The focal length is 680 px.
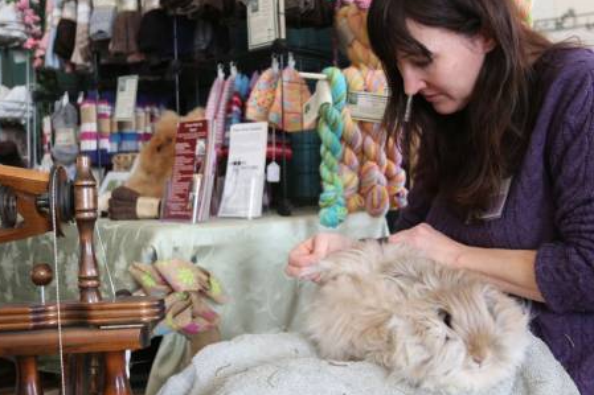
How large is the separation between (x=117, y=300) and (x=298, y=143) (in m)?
1.85

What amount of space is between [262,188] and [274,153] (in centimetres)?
21

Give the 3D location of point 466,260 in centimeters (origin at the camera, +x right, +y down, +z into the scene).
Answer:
(25, 9, 99)

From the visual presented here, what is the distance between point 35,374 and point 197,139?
1288 mm

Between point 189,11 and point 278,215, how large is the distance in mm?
952

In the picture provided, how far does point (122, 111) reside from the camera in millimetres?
2914

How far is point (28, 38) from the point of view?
3.68 m

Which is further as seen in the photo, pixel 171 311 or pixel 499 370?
pixel 171 311

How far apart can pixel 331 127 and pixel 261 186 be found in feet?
0.99

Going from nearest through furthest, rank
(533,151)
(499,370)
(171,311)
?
(499,370)
(533,151)
(171,311)

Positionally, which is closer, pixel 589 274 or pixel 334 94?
pixel 589 274

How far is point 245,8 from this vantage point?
2741mm

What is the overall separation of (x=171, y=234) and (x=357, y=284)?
0.97 metres

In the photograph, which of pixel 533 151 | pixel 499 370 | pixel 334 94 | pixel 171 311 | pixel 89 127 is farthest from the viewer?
pixel 89 127

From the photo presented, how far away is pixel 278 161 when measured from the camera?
94.3 inches

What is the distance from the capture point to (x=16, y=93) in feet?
12.0

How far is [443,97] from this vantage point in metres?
1.12

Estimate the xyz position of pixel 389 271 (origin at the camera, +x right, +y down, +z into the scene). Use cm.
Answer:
(13, 11, 97)

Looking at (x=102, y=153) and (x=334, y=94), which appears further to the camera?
(x=102, y=153)

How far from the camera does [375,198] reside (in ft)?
6.95

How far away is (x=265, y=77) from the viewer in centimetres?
236

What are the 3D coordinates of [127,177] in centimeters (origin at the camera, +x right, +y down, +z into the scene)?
(-66, -8, 269)

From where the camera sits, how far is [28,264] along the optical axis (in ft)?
7.69
